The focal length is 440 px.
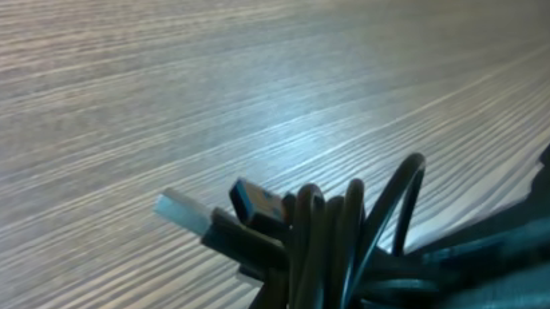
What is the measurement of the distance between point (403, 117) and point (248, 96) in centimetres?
17.4

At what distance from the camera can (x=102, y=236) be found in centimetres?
26.3

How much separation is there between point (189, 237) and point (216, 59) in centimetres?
12.8

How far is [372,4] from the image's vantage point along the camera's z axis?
42.4 cm

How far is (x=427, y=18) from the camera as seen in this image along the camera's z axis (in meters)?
0.47

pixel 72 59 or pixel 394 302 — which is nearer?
pixel 394 302

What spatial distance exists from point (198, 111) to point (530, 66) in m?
0.51

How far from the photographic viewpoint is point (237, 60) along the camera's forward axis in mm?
331

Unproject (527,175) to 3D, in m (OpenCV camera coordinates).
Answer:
(0.327, 0.028, 0.535)

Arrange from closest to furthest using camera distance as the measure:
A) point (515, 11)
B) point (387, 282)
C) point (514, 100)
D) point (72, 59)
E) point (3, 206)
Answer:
point (387, 282) → point (3, 206) → point (72, 59) → point (514, 100) → point (515, 11)

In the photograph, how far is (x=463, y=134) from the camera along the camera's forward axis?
0.47 m

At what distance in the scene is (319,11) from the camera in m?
0.38

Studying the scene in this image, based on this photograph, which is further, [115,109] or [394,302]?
[115,109]

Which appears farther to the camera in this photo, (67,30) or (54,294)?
(67,30)

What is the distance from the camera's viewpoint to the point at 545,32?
0.63 meters

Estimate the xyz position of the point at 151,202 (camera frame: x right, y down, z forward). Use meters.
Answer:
(-0.077, 0.030, 0.280)

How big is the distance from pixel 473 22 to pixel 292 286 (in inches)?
21.12

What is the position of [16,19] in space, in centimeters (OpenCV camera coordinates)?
(-14.7, -7.7, 25.7)

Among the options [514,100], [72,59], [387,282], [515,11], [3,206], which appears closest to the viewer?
[387,282]

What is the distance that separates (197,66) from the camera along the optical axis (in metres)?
0.31

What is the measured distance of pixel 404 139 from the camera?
41.8cm

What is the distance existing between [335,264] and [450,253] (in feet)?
0.10

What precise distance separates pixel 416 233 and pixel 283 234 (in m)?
0.34
